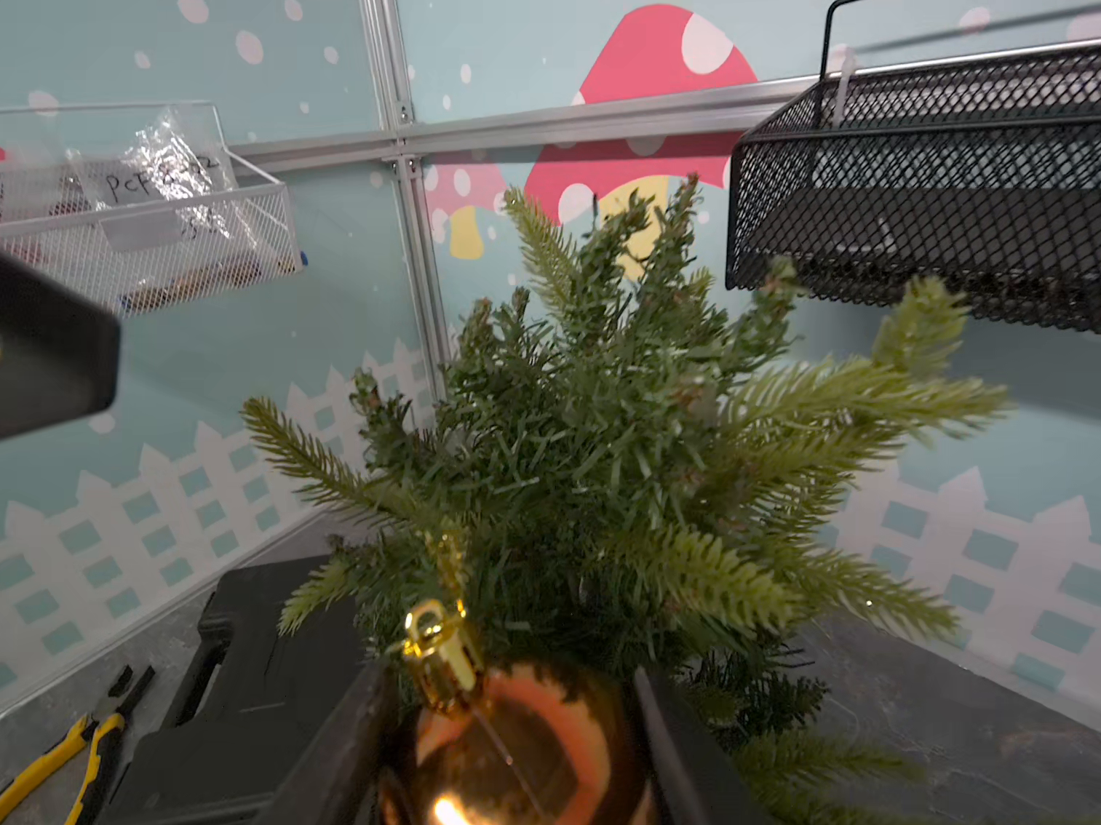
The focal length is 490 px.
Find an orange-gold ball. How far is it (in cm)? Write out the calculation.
Pixel: (517, 786)
Edges: (392, 767), (648, 767)
Size in pixels = 648 - 392 = 256 px
Actual size ≈ 3.7 cm
Depth = focal length × actual size / size in pixels = 490 × 3.7 / 256 = 7.1 cm
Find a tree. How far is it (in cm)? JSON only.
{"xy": [634, 465], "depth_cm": 12.3}
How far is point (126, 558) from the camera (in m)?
0.595
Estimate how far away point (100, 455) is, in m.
0.546
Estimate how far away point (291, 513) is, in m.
0.737
